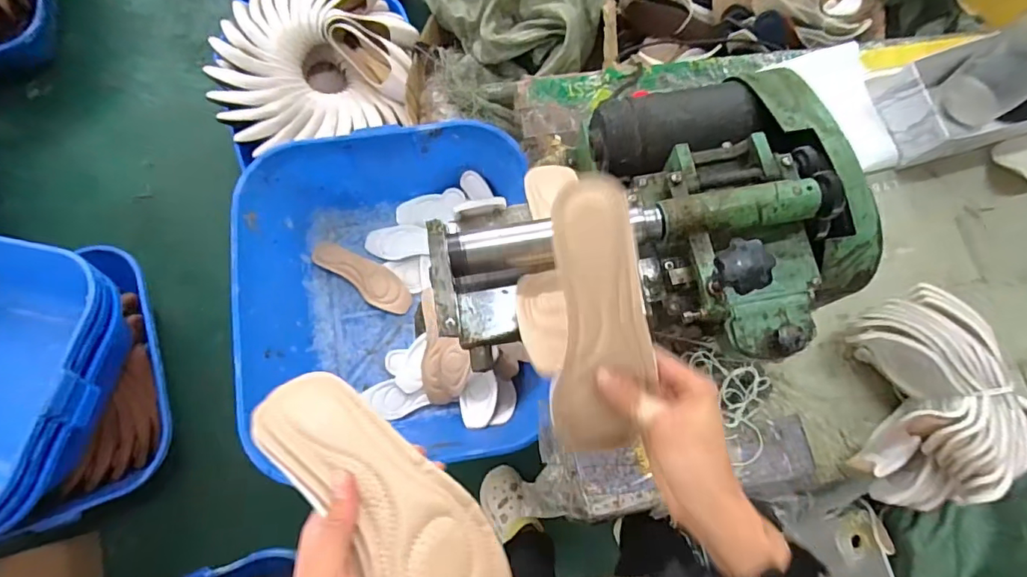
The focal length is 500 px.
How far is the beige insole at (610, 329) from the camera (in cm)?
33.7
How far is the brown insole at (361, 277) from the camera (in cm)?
97.8
